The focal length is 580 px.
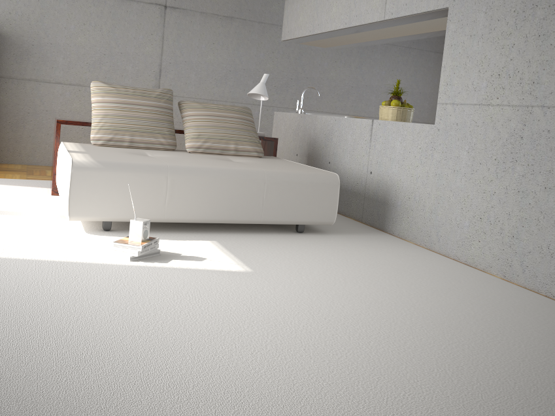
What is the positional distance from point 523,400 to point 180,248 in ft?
7.88

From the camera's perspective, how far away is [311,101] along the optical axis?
29.4ft

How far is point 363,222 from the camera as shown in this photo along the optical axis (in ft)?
18.5

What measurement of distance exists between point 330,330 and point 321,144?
4013 millimetres

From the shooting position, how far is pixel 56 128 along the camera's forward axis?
5.38 metres

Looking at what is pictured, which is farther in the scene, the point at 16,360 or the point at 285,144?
the point at 285,144

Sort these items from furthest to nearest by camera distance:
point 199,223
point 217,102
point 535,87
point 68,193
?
point 217,102
point 199,223
point 68,193
point 535,87

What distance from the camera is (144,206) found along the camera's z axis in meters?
4.23

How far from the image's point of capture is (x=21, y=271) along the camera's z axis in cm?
313

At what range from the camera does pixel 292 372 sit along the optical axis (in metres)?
2.23

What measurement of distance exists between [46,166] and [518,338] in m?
6.47

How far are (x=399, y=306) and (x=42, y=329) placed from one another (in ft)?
5.82

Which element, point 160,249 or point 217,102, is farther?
point 217,102

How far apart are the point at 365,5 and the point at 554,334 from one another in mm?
3854

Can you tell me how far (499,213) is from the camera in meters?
4.01

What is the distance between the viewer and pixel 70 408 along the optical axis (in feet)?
6.03

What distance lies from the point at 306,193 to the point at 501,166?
4.99ft

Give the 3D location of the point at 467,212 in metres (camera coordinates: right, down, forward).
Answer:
(1.42, 0.03, 4.31)

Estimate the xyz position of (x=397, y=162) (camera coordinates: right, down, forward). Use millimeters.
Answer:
(1072, -405, 5144)

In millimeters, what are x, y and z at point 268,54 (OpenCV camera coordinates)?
(-138, -2305, 8529)

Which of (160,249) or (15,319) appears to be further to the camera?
(160,249)

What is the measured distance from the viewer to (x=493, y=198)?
13.3ft

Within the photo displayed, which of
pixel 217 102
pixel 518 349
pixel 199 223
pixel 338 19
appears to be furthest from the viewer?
pixel 217 102
